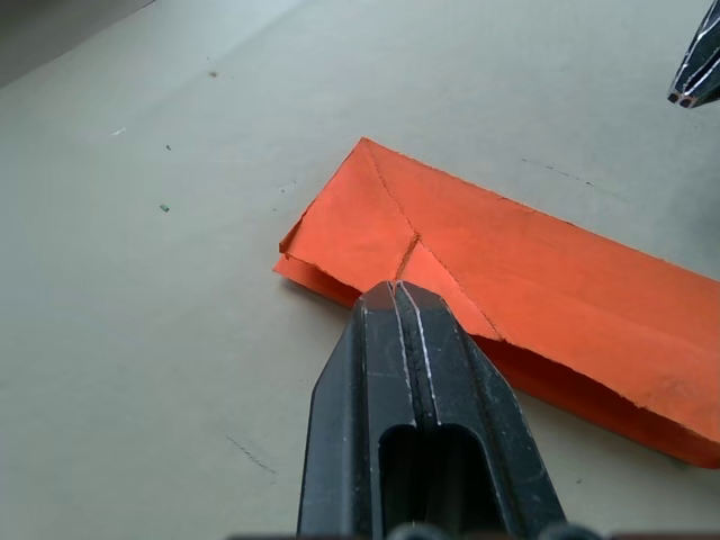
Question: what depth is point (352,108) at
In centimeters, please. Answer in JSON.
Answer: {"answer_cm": 19.6}

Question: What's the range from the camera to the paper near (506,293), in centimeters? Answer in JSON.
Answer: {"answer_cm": 11.5}

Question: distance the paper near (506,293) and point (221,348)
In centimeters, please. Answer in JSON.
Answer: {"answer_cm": 8.3}

